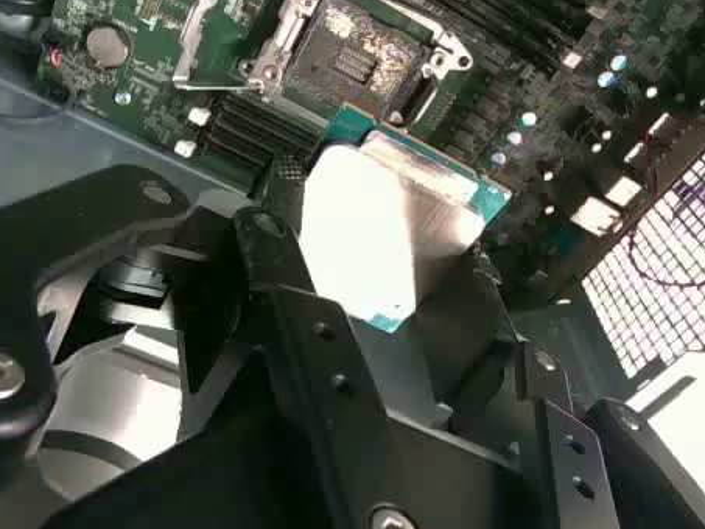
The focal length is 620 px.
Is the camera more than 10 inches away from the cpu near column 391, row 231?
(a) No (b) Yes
(a)

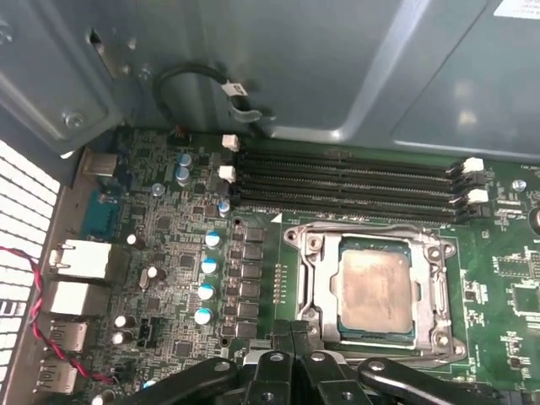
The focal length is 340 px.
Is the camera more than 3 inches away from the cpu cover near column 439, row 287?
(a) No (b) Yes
(b)

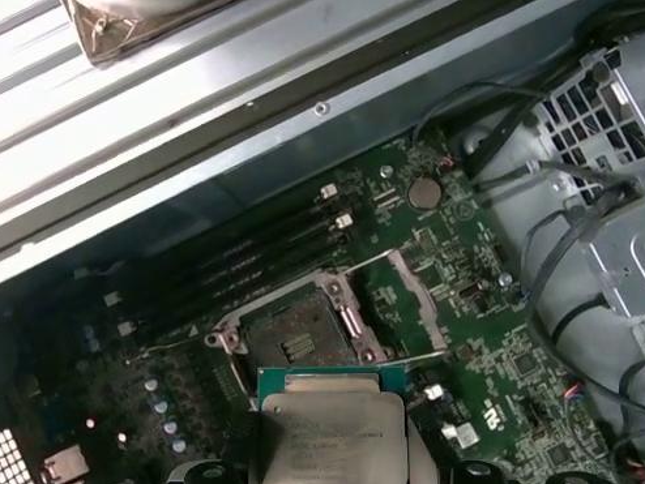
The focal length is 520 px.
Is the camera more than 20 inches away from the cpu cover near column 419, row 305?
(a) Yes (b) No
(b)

